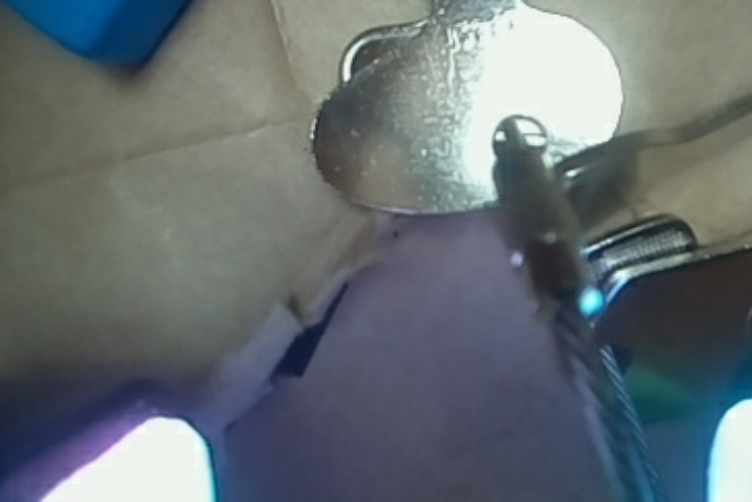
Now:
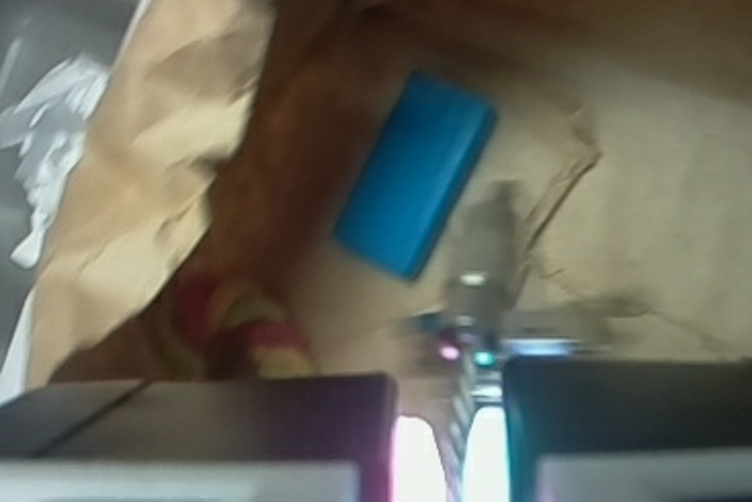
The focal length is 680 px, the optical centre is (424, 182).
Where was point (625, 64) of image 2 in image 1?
out of view
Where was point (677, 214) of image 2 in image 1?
out of view
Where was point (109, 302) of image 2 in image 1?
out of view
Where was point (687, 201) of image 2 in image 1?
out of view
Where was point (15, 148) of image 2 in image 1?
out of view
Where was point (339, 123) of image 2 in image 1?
out of view
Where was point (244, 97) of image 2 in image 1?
out of view
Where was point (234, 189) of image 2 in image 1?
out of view
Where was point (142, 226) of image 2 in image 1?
out of view
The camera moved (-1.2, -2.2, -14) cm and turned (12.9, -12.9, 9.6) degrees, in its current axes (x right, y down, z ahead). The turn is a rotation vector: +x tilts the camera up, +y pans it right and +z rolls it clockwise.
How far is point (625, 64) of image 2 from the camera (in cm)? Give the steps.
Match in image 1: out of view, so can't triangulate
Depth ≈ 21.5 cm
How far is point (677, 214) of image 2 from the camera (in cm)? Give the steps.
Match in image 1: out of view, so can't triangulate
Depth ≈ 21.1 cm
